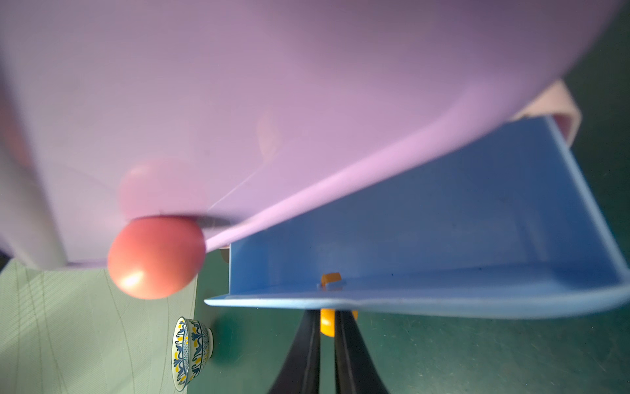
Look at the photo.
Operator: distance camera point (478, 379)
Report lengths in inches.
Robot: approximately 6.2 inches
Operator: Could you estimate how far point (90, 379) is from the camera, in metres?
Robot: approximately 0.474 metres
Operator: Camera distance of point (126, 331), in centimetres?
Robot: approximately 52.4 centimetres
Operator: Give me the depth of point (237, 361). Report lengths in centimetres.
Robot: approximately 38.3 centimetres
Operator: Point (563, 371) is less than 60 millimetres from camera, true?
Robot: nope
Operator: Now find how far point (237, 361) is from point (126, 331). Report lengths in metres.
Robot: approximately 0.348 metres
